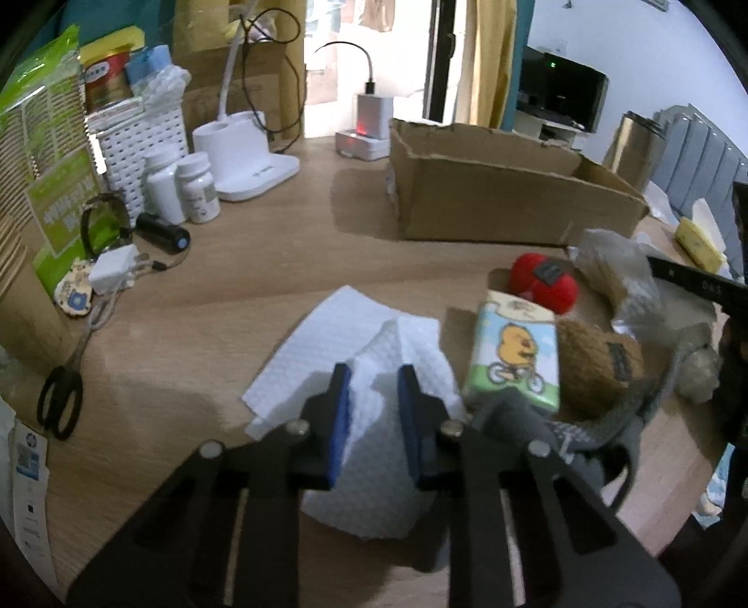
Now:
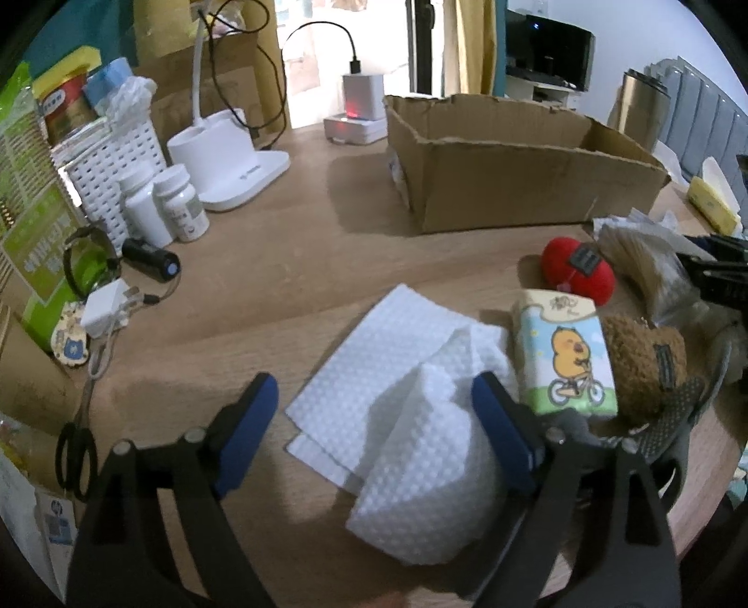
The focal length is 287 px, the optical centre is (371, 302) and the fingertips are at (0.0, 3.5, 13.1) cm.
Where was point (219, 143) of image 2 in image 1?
[239, 140]
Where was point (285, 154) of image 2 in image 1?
[296, 159]
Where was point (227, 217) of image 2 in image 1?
[237, 207]
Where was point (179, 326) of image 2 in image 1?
[182, 292]
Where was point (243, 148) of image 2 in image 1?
[260, 149]
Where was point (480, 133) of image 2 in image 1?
[467, 155]
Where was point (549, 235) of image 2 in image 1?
[524, 251]
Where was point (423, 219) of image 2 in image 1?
[407, 226]
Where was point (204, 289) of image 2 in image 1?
[209, 264]
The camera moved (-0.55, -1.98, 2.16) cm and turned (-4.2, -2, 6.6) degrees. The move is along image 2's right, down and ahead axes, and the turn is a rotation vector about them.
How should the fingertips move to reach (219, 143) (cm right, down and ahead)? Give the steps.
In image 1: (239, 140)
Lens distortion: too large to triangulate
Depth by eye: about 21.5 cm
Right of the camera: about -14.5 cm
Down from the camera: about -15.2 cm
From the fingertips = (right, down, depth) - fingertips = (-14.5, -15.2, 21.5) - (0.0, 3.5, 13.1) = (-14.5, -18.7, 8.4) cm
If I closed now, would that point be between the fingertips? no
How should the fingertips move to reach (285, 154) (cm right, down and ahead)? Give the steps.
In image 1: (296, 159)
Lens distortion: too large to triangulate
Depth by eye: about 26.6 cm
Right of the camera: about -9.2 cm
Down from the camera: about -15.8 cm
From the fingertips = (right, down, depth) - fingertips = (-9.2, -15.8, 26.6) - (0.0, 3.5, 13.1) = (-9.2, -19.3, 13.5) cm
If I closed now, would that point be between the fingertips? no
